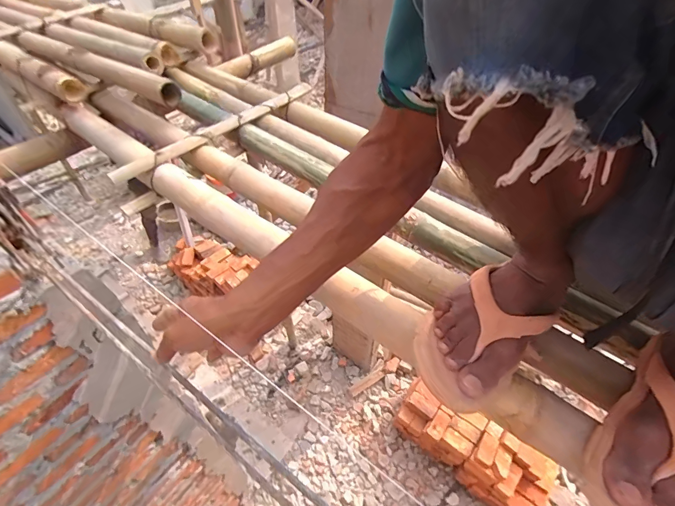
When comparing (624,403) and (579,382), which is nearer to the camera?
(624,403)

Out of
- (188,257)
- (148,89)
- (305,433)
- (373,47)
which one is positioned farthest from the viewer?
(188,257)

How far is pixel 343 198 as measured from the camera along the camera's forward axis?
36.7cm

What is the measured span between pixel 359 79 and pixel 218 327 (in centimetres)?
98.0

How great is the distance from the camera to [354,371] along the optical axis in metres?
2.385

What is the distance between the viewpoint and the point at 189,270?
2.593 meters

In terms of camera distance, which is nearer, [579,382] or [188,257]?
[579,382]

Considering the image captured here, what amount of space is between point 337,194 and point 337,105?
0.846 metres

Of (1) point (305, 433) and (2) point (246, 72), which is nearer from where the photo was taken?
(2) point (246, 72)

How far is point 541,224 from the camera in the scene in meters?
0.324

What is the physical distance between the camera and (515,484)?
1.756 meters

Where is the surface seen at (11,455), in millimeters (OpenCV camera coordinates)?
(-635, 396, 710)

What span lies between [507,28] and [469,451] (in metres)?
2.045

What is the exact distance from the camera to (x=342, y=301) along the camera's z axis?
474mm

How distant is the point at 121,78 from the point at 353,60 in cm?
62.1

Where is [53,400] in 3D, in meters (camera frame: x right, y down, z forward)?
(-0.573, 0.298, 0.734)

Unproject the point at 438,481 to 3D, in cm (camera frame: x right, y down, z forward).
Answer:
(56.4, 127.2, 202.8)

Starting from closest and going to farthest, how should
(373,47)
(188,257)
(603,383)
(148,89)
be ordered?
(603,383) < (148,89) < (373,47) < (188,257)

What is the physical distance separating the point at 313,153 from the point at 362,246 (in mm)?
379

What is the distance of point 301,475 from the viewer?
1.997 meters

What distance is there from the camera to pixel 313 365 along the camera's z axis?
8.024ft

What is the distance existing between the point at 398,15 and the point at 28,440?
973 mm

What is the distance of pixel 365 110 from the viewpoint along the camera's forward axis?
3.770 ft
